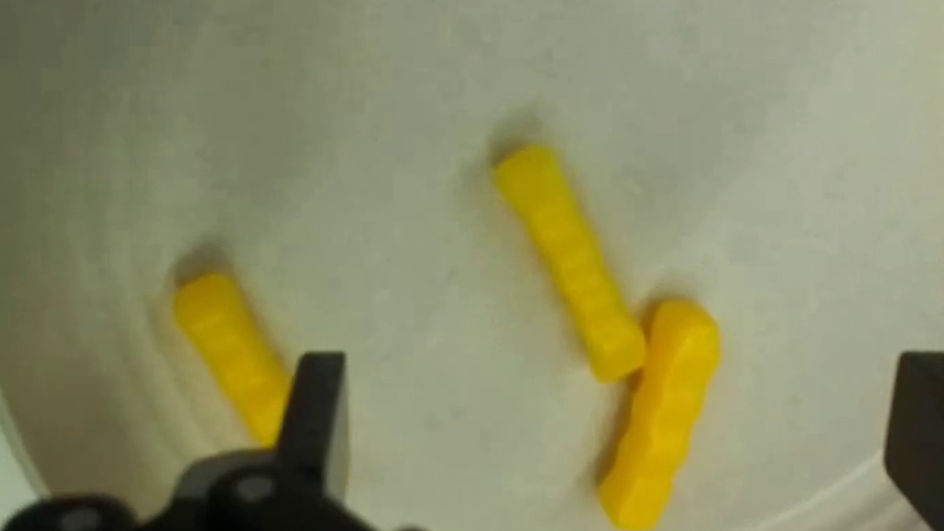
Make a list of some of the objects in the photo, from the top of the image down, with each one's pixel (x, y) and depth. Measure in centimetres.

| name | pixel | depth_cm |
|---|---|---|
| yellow crinkle-cut stick | [531, 180] | 19.4 |
| yellow crinkle-cut stick | [211, 309] | 19.6 |
| yellow crinkle-cut stick | [683, 343] | 20.8 |

